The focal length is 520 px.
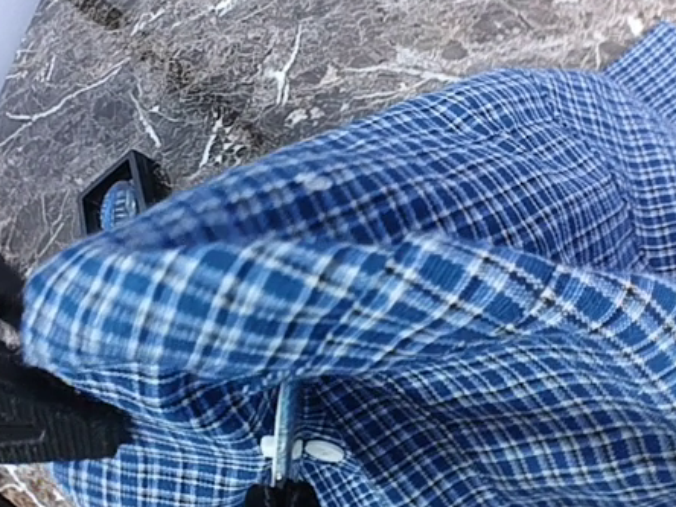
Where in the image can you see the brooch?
(285, 425)

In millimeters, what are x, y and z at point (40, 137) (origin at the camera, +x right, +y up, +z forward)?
(-314, 123, 480)

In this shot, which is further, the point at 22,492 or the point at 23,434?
the point at 22,492

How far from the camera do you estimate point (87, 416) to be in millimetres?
93

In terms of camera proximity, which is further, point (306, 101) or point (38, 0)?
point (38, 0)

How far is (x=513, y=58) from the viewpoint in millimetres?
281

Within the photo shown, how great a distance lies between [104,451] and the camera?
0.097 metres

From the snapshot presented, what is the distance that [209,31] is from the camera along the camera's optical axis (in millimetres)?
403

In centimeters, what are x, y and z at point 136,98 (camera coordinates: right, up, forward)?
(-17.6, 13.7, 42.1)

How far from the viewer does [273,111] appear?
0.346m

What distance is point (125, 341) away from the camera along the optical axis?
0.238ft

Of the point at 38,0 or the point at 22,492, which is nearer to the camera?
the point at 22,492

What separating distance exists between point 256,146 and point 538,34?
0.645 ft

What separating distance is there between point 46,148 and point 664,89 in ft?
1.730

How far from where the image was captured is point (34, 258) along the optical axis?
0.421 metres

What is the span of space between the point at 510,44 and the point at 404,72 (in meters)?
0.069

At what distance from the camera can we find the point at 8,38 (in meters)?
0.620

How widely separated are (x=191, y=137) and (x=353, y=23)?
0.146 m
